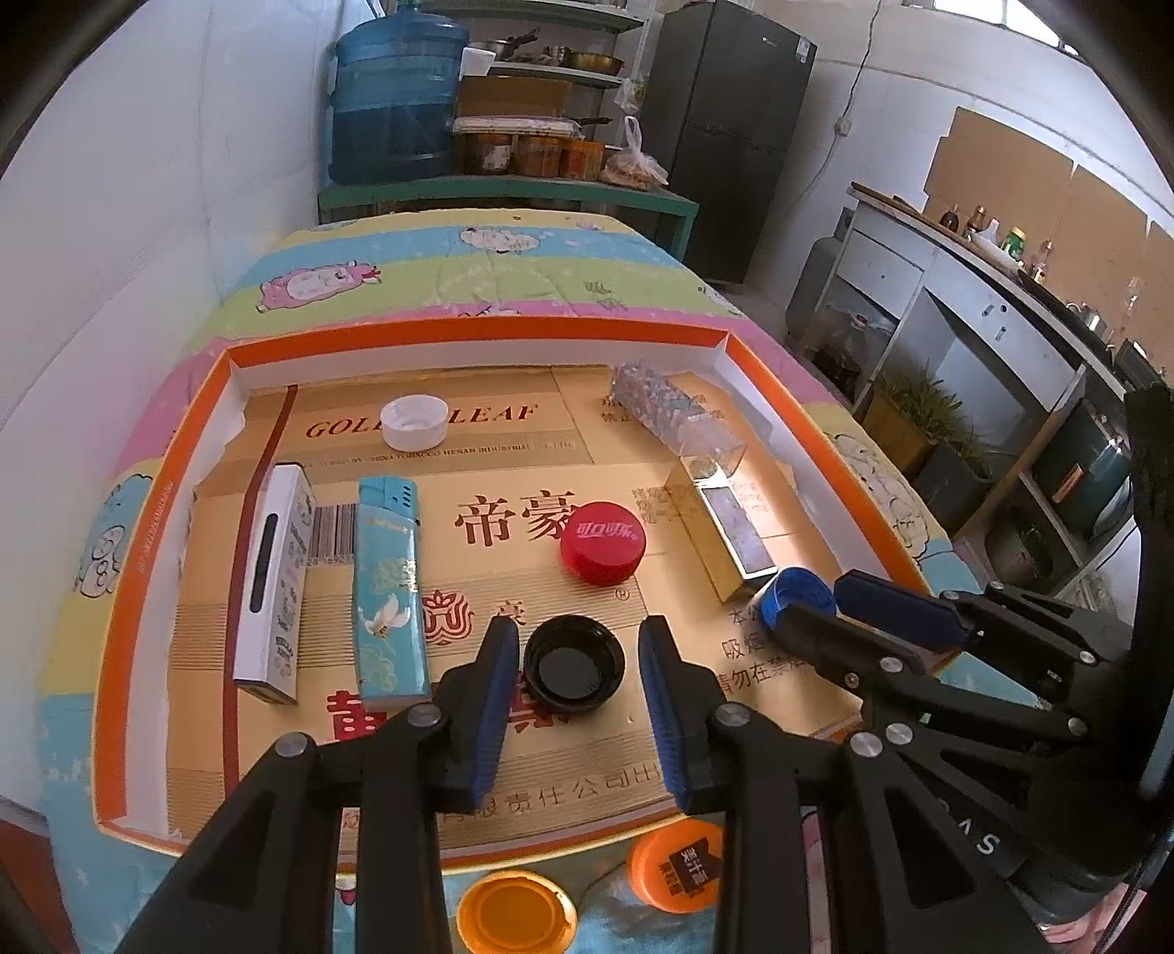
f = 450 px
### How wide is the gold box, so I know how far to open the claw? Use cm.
Just about 2.5 centimetres.

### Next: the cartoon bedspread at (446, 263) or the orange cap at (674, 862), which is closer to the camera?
Looks like the orange cap.

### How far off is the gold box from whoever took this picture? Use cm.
15.6 centimetres, roughly.

